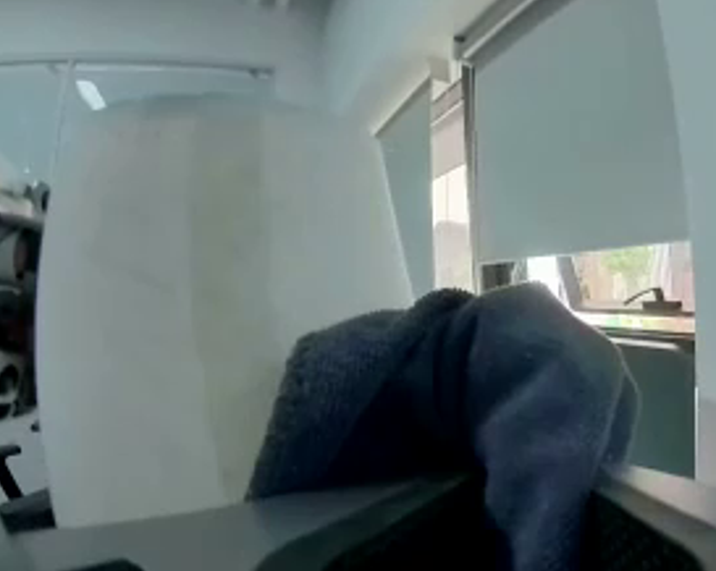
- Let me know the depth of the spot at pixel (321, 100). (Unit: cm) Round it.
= 222
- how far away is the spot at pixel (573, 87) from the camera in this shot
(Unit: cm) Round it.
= 63
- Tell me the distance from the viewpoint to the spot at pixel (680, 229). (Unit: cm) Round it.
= 44
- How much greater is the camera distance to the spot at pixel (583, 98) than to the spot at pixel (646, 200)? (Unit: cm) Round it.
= 11
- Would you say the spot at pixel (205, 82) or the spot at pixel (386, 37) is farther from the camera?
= spot at pixel (205, 82)
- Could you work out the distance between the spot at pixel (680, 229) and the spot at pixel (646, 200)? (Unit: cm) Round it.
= 8
